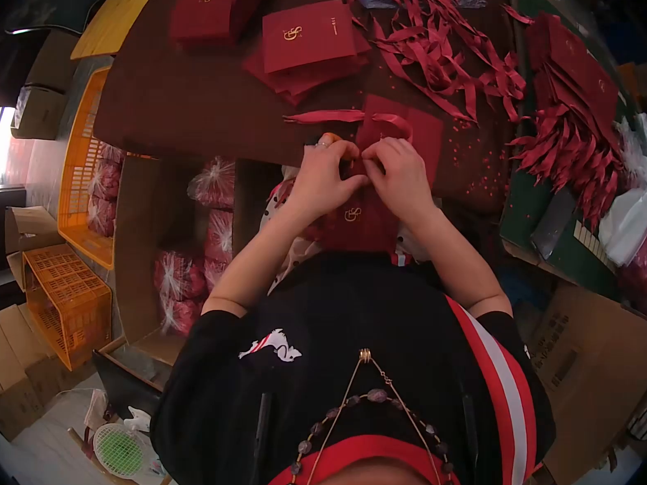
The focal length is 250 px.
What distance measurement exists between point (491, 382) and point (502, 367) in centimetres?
1.9

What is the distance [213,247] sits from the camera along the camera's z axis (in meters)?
0.677

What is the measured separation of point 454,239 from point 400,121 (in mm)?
192

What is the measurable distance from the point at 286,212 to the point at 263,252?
0.061 metres

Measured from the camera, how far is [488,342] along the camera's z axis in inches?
7.92

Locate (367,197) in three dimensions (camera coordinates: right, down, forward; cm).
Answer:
(7.9, -8.3, 45.2)

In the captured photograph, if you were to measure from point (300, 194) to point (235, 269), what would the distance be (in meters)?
0.139

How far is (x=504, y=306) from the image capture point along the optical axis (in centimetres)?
29.8

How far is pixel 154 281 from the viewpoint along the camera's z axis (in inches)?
28.31

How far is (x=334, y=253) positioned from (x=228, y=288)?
20.6cm

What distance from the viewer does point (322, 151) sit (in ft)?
1.071

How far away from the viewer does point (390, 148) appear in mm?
308

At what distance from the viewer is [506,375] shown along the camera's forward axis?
159mm

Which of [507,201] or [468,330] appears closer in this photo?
[468,330]

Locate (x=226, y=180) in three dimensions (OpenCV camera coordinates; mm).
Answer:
(-256, -165, 621)

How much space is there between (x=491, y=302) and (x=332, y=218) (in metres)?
0.307

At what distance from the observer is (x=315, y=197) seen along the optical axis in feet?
1.047

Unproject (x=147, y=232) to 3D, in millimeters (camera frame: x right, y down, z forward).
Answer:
(-599, -34, 708)

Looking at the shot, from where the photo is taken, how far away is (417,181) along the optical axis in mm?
298
